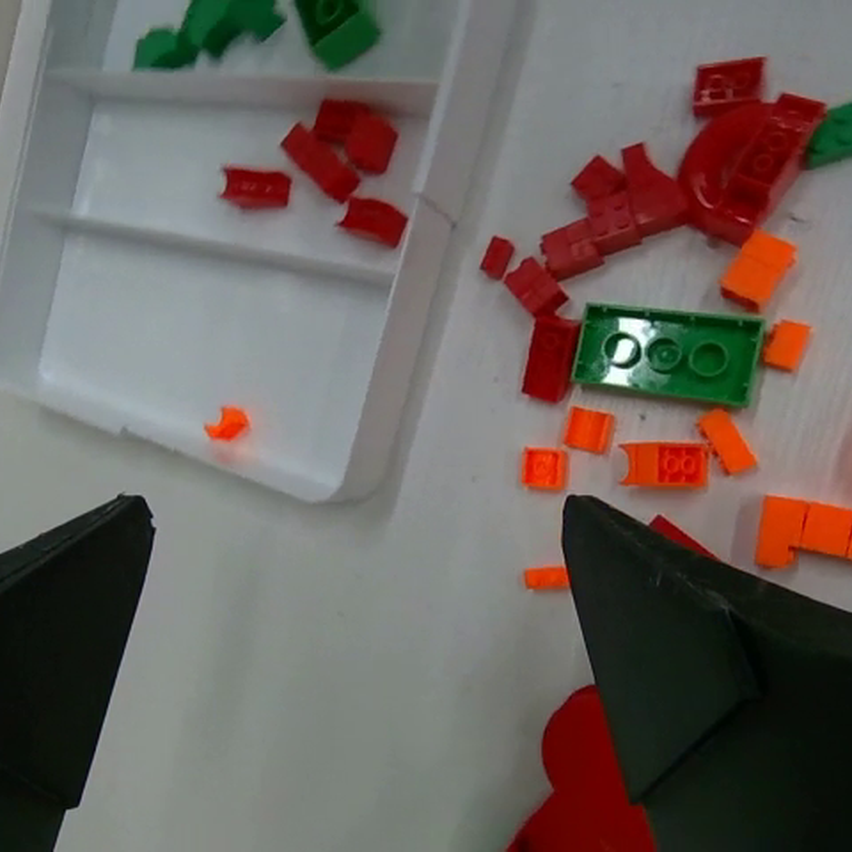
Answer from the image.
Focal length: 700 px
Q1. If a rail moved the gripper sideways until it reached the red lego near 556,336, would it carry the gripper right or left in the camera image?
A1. Right.

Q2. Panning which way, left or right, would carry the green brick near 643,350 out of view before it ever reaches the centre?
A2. Left.

